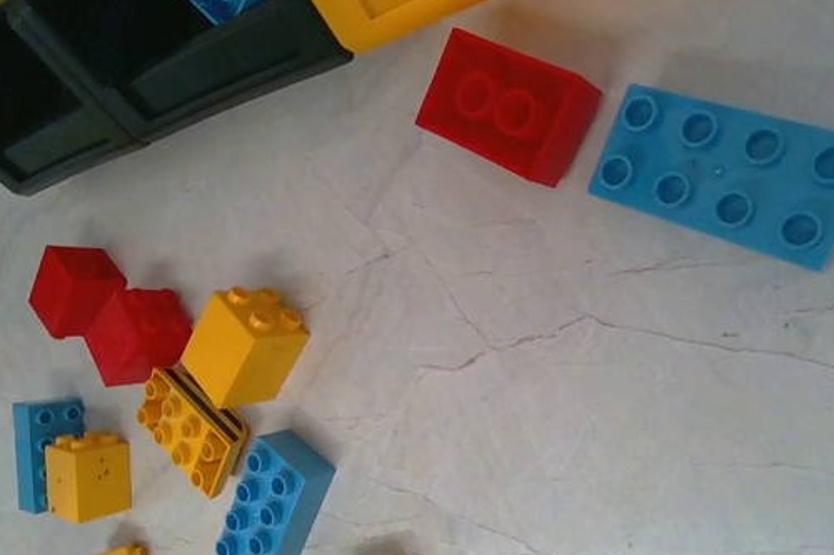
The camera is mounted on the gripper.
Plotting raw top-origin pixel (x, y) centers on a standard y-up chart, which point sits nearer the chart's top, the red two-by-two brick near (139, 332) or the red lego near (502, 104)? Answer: The red two-by-two brick
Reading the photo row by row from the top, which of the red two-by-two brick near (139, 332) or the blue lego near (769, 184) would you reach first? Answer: The blue lego
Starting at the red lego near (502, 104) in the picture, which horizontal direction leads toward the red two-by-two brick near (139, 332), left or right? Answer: Left
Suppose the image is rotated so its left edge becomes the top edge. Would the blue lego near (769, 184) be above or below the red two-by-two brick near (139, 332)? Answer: Below
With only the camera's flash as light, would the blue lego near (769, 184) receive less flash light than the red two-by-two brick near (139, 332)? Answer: No
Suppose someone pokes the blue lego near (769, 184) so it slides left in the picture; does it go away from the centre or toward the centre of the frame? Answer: Toward the centre
